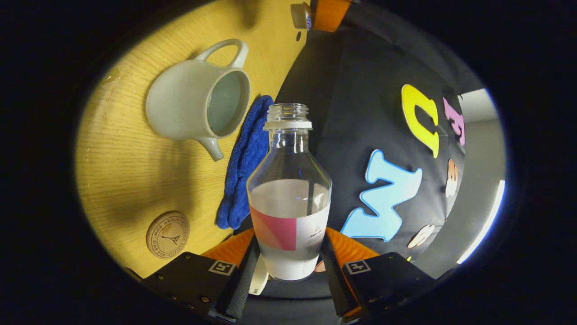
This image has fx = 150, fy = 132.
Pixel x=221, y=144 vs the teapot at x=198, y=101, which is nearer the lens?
teapot at x=198, y=101
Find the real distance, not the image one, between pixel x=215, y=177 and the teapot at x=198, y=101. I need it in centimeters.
21.1
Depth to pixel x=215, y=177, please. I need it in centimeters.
24.3
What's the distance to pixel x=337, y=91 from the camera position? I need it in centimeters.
41.4
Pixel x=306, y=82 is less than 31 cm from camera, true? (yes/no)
No
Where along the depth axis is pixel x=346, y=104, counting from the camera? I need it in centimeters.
41.3
